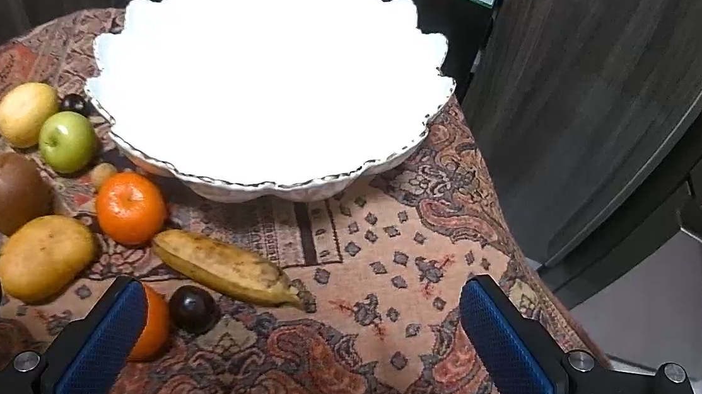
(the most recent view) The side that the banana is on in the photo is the left.
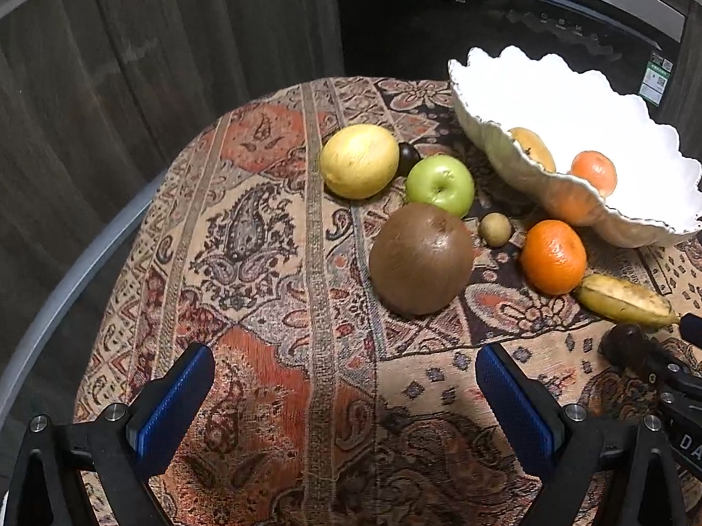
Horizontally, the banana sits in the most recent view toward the right.
